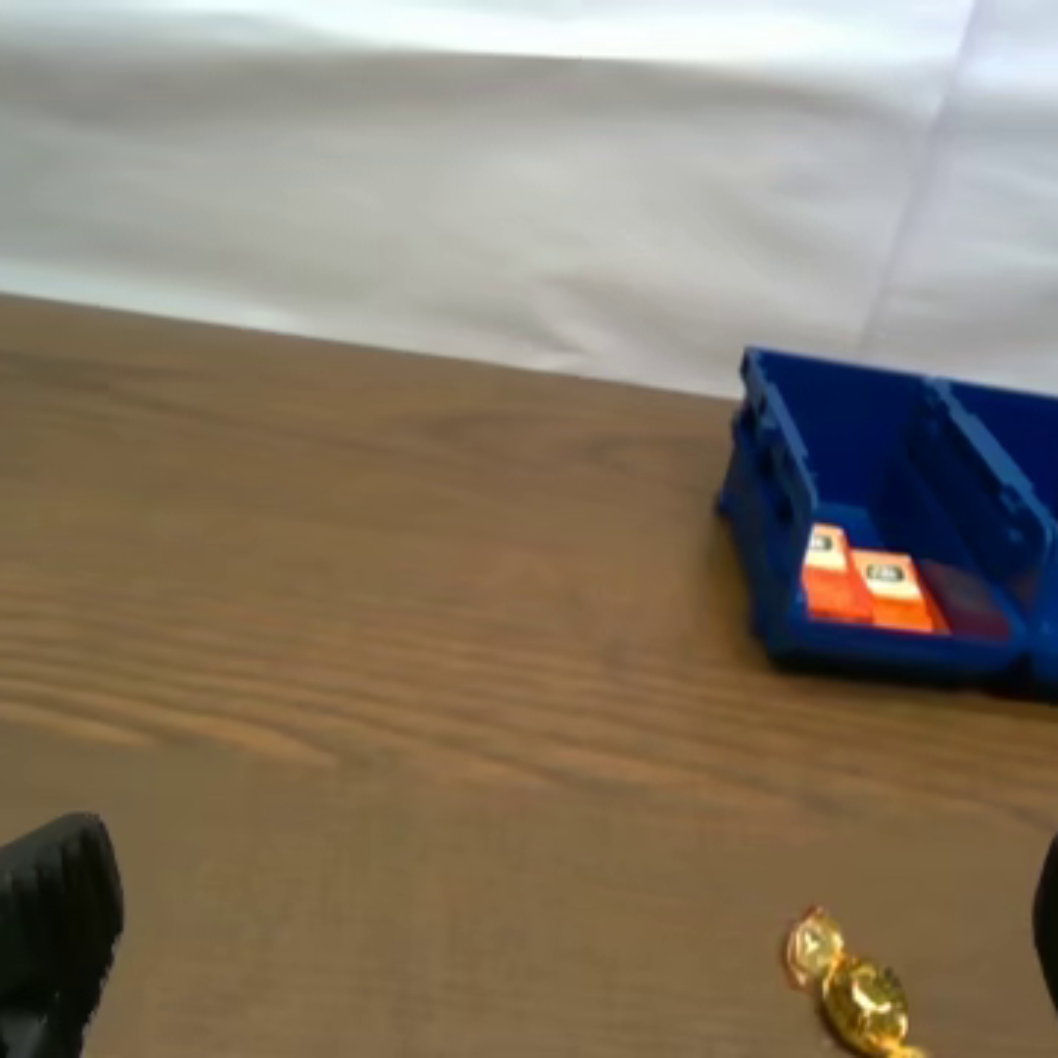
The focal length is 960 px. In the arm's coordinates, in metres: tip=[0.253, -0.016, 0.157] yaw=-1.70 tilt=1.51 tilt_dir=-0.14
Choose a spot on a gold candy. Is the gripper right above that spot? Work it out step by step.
Gold candy: at (850, 985)
Going straight down, the gripper lands: below the image
Gap right in the image ≈ 0.101 m
Gap up in the image ≈ 0.104 m
Image right, in the arm's axes = (cos(yaw), sin(yaw)) = (cos(-1.70), sin(-1.70)) = (-0.129, -0.992)
Image up, in the arm's axes = (-sin(yaw), cos(yaw)) = (0.992, -0.129)
Move = gap right * image right + gap up * image up = 0.101 * (-0.129, -0.992) + 0.104 * (0.992, -0.129) = (0.090, -0.114) m
Goal = tip + move = (0.253, -0.016) + (0.090, -0.114) = (0.343, -0.130) m
Distance to move = sqrt(0.090^2 + (-0.114)^2) = 0.145 m
Lined up (within 0.02 m)? 0.145 >= 0.02, so no
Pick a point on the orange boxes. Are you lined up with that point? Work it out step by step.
Orange boxes: at (874, 577)
Going straight down, the gripper lands: below the image
Gap right in the image ≈ 0.137 m
Gap up in the image ≈ 0.280 m
Image right, in the arm's axes = (cos(yaw), sin(yaw)) = (cos(-1.70), sin(-1.70)) = (-0.129, -0.992)
Image up, in the arm's axes = (-sin(yaw), cos(yaw)) = (0.992, -0.129)
Move = gap right * image right + gap up * image up = 0.137 * (-0.129, -0.992) + 0.280 * (0.992, -0.129) = (0.260, -0.172) m
Goal = tip + move = (0.253, -0.016) + (0.260, -0.172) = (0.513, -0.188) m
Distance to move = sqrt(0.260^2 + (-0.172)^2) = 0.312 m
Lined up (within 0.02 m)? 0.312 >= 0.02, so no
